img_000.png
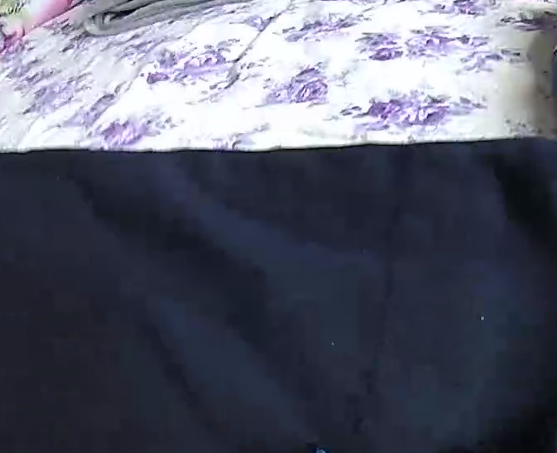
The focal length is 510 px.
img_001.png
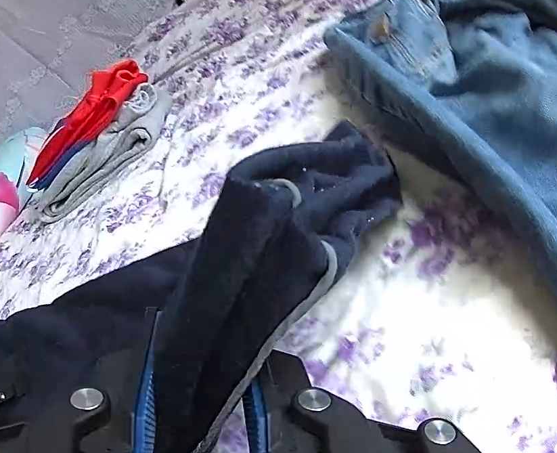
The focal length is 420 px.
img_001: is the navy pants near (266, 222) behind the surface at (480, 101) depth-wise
Nope
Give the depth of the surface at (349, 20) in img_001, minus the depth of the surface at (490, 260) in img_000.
25 cm
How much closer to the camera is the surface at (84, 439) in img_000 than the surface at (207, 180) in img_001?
23 cm
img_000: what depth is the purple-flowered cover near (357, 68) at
29 cm
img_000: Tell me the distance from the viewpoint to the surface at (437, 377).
12 cm
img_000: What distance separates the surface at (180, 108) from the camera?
30 cm
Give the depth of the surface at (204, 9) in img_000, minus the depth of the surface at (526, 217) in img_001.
36 cm
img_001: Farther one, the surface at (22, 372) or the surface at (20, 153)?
The surface at (20, 153)
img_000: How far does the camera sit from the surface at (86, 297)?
17 cm
